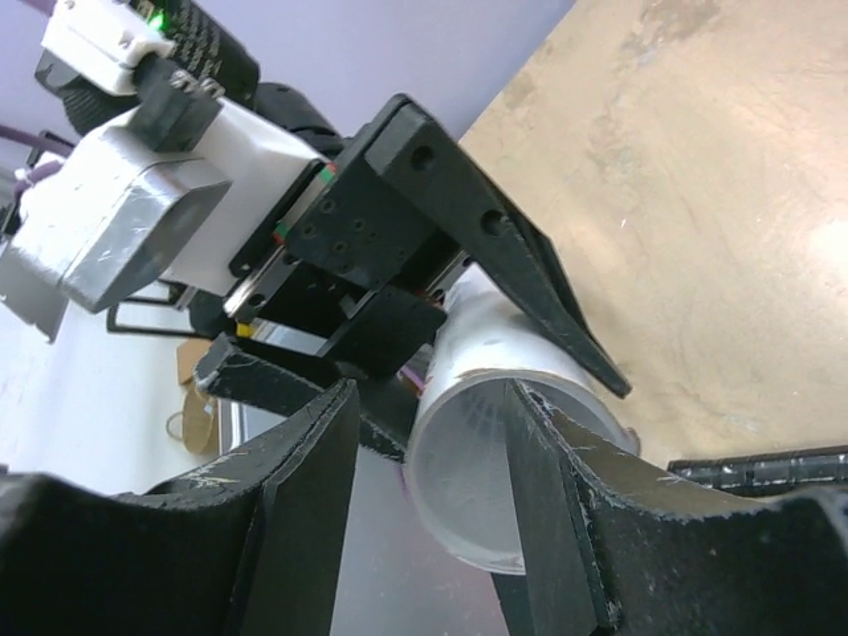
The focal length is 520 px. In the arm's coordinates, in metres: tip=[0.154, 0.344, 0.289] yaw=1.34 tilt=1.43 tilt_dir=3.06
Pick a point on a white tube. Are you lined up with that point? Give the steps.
White tube: pixel (490, 343)
Where the gripper would land if lowered straight down: (432, 389)
Error right in the picture ≈ 0.004 m
Error up in the picture ≈ 0.021 m
Picture right, in the arm's axes = (cos(yaw), sin(yaw)) = (cos(1.34), sin(1.34)) = (0.229, 0.973)
Picture up, in the arm's axes = (-sin(yaw), cos(yaw)) = (-0.973, 0.229)
Move = error right × picture right + error up × picture up = 0.004 × (0.229, 0.973) + 0.021 × (-0.973, 0.229) = (-0.020, 0.009) m
New position = tip + move = (0.154, 0.344) + (-0.020, 0.009) = (0.134, 0.353) m
Distance to move = √((-0.020)² + 0.009²) = 0.022 m
Lined up (within 0.02 m)? 0.022 ≥ 0.02, so no
